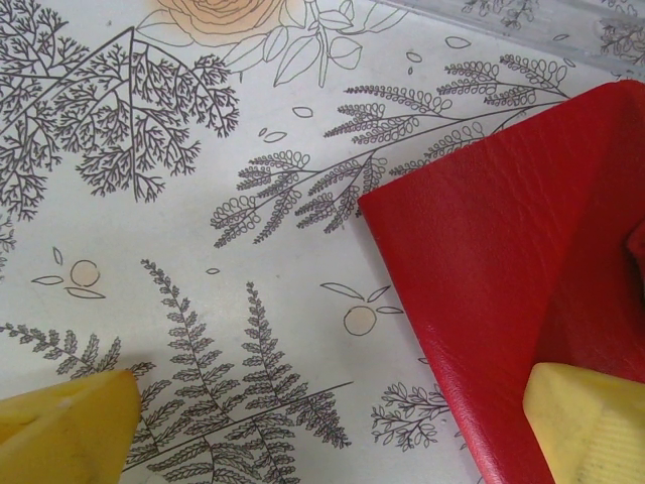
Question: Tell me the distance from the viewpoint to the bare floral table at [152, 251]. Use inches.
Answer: 4.1 inches.

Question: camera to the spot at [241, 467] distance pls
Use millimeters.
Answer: 101 millimeters.

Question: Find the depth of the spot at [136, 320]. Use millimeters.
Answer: 102 millimeters.

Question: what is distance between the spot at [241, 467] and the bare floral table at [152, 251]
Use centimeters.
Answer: 6.1 centimeters.

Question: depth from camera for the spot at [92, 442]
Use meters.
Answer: 0.077 meters.

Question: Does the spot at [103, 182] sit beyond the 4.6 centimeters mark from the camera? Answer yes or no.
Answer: Yes.

